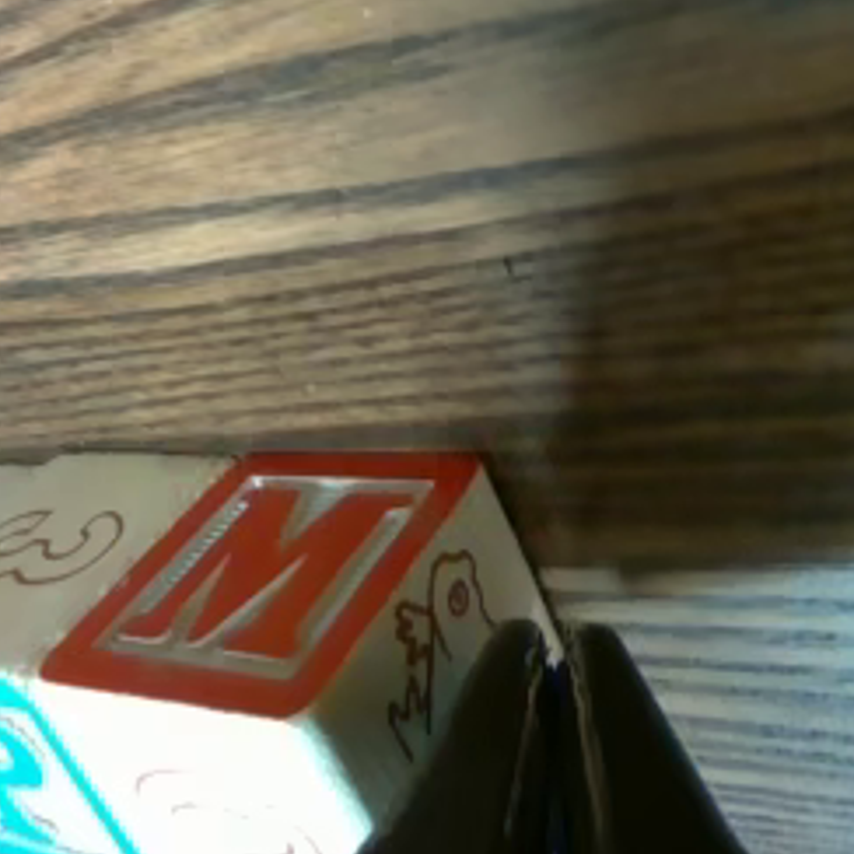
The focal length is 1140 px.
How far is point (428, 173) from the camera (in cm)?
8.8
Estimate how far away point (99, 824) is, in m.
0.10
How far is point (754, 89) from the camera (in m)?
0.07
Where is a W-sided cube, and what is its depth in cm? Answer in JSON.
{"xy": [246, 691], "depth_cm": 8.3}
